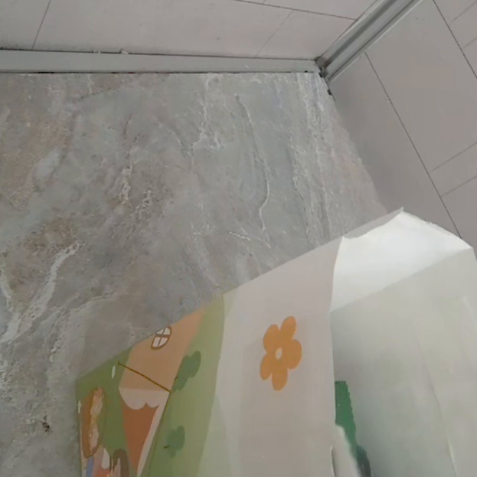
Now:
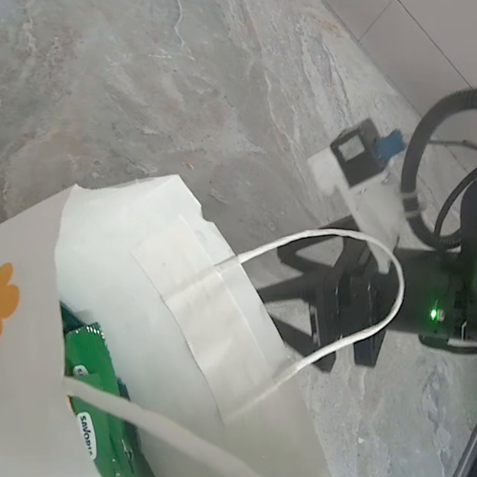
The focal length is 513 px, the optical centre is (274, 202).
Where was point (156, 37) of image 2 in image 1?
[238, 214]
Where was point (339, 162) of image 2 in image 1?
moved
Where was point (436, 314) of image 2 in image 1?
moved
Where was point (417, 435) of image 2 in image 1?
out of view
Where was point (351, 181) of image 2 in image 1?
moved
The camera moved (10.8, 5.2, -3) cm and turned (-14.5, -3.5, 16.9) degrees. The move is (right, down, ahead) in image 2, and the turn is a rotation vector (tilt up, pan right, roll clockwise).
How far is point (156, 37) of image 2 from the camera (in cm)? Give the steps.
In image 1: (238, 214)
Lens distortion: small, but non-square pixels can throw off triangulation
Estimated depth ≈ 55.6 cm
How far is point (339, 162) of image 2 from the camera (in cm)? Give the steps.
In image 1: it moved, so can't triangulate
Estimated depth ≈ 35.5 cm
